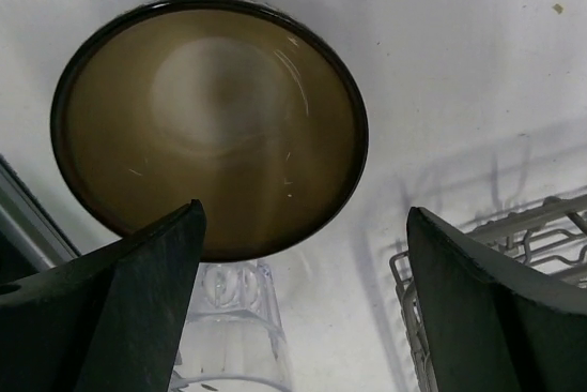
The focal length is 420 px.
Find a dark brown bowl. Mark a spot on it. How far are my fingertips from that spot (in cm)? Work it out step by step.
Where the fingertips would meet: at (304, 213), depth ≈ 14.9 cm
Dark brown bowl: at (208, 123), depth ≈ 20.0 cm
Ahead = object depth − fingertip depth = 20.0 − 14.9 = 5.1 cm
Right of the fingertips ≈ -4.8 cm
Down from the fingertips ≈ -3.7 cm
Straight-line distance = √(ahead² + right² + down²) = √(5.1² + (-4.8)² + (-3.7)²) = 7.9 cm
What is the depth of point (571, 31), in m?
0.212
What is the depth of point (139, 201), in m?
0.172
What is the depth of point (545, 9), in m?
0.203
